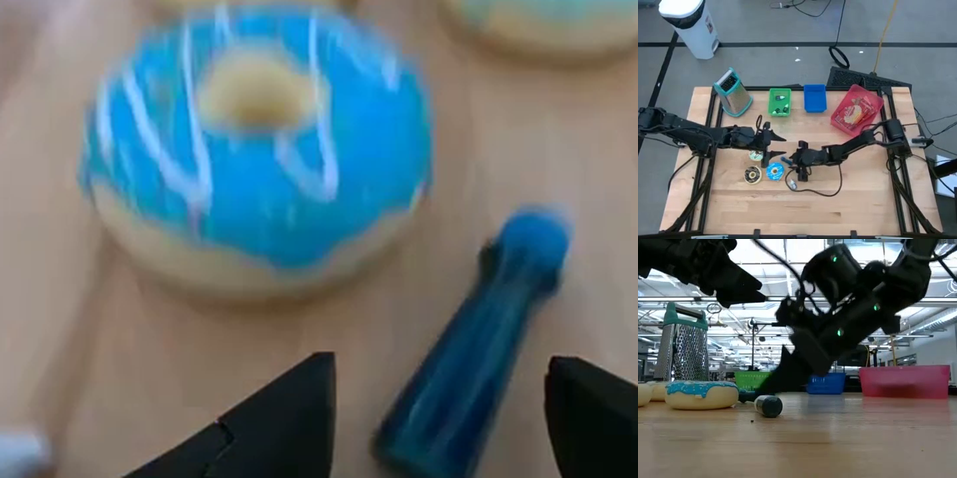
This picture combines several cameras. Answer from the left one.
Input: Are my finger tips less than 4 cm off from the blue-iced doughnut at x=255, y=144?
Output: nope
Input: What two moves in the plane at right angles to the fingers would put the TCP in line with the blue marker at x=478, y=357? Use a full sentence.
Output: In the plane normal to the approach direction, the tool must move to align with the blue marker at x=478, y=357 by 0.8 cm to the right and 0.3 cm up.
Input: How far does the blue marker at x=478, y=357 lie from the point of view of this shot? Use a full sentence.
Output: In this image, the depth of the blue marker at x=478, y=357 is roughly 11.0 cm.
